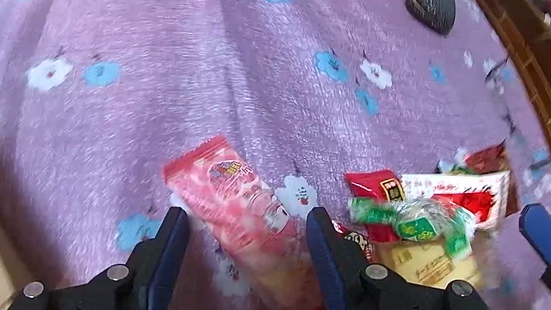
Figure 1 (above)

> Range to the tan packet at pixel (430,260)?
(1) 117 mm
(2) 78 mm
1
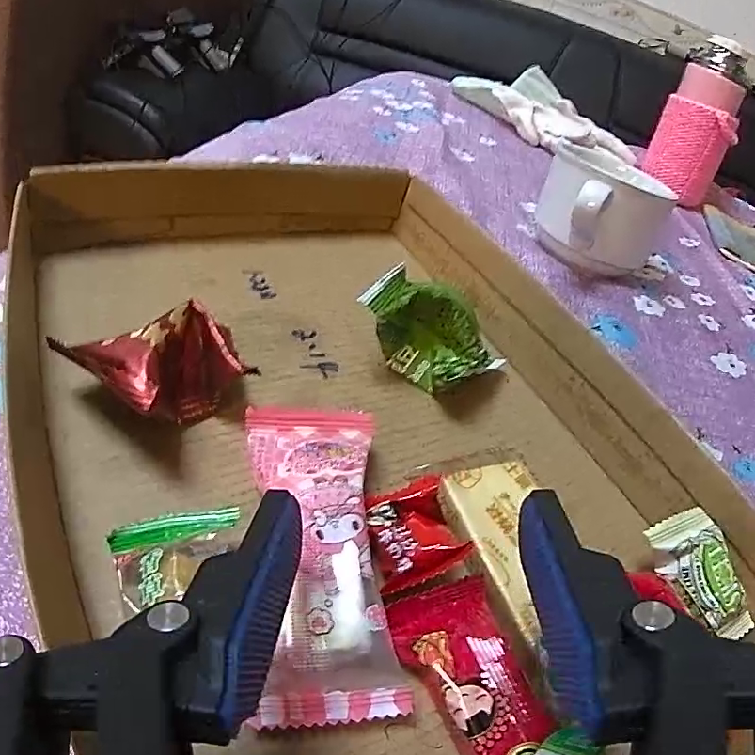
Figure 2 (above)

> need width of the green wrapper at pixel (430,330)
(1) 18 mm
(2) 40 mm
2
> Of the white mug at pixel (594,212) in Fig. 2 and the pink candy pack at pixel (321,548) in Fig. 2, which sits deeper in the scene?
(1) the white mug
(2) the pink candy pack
1
